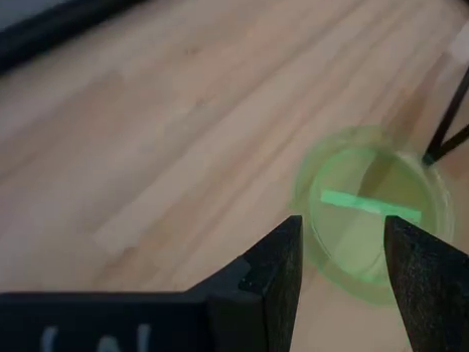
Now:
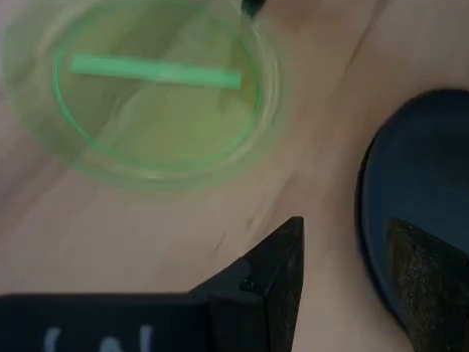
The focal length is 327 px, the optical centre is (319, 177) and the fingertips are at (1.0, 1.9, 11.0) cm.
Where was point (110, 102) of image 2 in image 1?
[342, 225]
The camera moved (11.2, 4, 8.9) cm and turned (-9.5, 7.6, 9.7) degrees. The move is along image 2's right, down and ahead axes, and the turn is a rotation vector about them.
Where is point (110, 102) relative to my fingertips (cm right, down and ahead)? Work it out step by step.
Same point in image 1: (342, 225)
Lens distortion: small
Corrected for the turn = (342, 225) rotated by (9.5, -7.6, -9.7) degrees = (302, 170)
Disparity in x = 302 - 110 = 192 px
Pixels from centre = 302 - 319 = -17 px
Depth = (focal length * move right - pixels from centre * move ahead) / disparity = (327 * 11.2 - (-17) * 8.9) / 192 = (3662.4 - (-151.3)) / 192 = 3813.7 / 192 = 19.9 cm
Right of the camera ≈ -12.9 cm
Down from the camera ≈ -4.6 cm
From the fingertips = (right, down, depth) - fingertips = (-12.9, -4.6, 19.9) - (1.0, 1.9, 11.0) = (-13.9, -6.5, 8.9) cm
Between the fingers? no
